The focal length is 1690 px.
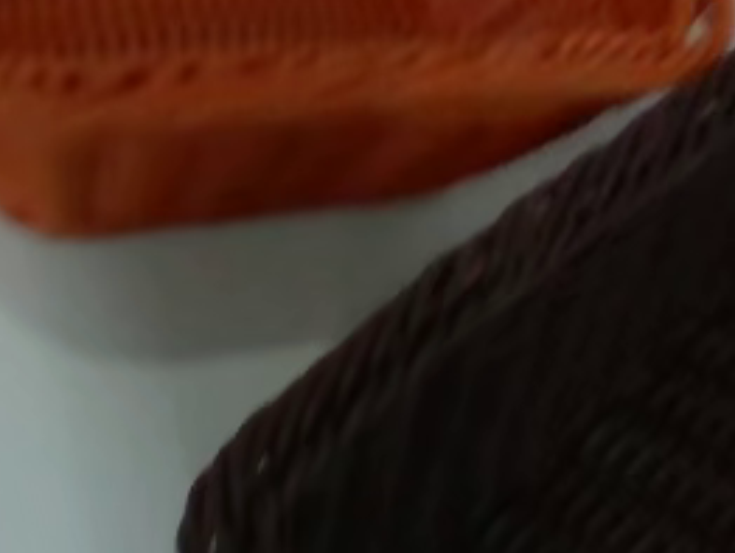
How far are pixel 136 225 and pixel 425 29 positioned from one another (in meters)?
0.107

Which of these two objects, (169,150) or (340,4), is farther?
(340,4)

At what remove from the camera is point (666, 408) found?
1.384ft

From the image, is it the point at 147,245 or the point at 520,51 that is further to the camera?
the point at 147,245

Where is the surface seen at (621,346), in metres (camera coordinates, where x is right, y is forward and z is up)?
(0.058, 0.402, -0.016)

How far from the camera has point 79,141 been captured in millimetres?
340

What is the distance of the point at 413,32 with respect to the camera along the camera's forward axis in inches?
18.63

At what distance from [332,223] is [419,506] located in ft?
0.350

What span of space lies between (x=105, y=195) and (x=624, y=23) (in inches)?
5.01

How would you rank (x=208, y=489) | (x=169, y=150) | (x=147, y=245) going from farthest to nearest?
1. (x=147, y=245)
2. (x=169, y=150)
3. (x=208, y=489)

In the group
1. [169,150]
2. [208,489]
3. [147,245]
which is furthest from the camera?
[147,245]

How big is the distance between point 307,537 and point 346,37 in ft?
0.626

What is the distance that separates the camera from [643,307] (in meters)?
0.395

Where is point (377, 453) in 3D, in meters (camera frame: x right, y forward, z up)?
(0.002, 0.319, -0.033)

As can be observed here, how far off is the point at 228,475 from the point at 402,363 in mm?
42

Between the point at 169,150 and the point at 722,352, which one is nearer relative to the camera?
the point at 169,150

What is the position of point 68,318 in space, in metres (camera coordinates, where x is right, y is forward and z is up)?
(-0.072, 0.407, -0.010)

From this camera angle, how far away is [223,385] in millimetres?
410

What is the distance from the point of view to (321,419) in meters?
0.300

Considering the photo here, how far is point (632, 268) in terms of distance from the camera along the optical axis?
1.216 ft

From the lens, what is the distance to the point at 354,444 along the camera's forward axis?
30.7 cm

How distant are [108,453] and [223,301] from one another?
5.2 cm

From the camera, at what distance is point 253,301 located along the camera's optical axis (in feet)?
1.392
